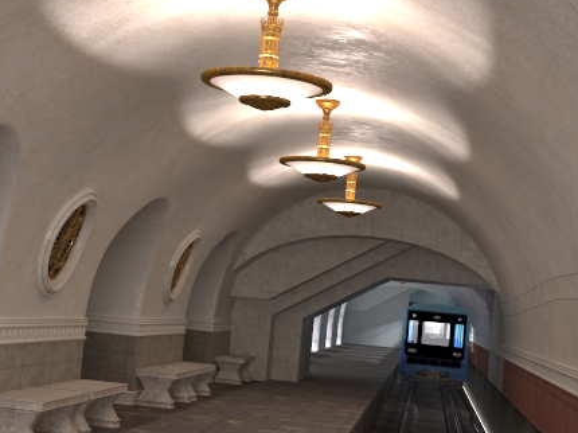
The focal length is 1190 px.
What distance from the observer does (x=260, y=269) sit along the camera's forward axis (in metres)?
24.4

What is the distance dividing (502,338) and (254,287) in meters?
5.22

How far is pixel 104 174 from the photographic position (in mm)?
12760

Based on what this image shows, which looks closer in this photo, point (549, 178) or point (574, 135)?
point (574, 135)

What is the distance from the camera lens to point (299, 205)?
924 inches

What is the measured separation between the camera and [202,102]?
1281 centimetres

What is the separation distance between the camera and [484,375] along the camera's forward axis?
32.8m

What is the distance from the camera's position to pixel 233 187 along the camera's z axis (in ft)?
59.9

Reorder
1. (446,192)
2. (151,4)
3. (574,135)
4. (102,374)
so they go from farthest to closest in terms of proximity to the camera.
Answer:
(446,192) > (102,374) > (151,4) > (574,135)

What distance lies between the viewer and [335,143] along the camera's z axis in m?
17.3

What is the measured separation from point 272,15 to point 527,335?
1038 centimetres

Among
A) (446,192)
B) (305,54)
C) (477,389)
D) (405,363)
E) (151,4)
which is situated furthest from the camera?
(405,363)

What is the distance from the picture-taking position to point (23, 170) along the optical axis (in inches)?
420

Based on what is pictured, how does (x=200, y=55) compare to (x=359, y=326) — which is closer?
(x=200, y=55)

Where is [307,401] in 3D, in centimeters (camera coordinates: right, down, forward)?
(31, 318, 2058)

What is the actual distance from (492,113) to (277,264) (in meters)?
14.1

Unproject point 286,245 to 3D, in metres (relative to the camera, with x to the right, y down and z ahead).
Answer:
(-0.05, 0.58, 23.99)

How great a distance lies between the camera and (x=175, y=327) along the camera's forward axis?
19.4 metres

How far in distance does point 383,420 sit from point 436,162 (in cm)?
1494

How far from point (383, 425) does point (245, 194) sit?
11.1 metres

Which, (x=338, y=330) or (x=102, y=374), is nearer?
(x=102, y=374)

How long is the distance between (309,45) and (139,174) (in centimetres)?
359

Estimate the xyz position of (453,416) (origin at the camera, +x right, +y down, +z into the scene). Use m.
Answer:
(4.40, 5.34, 32.17)
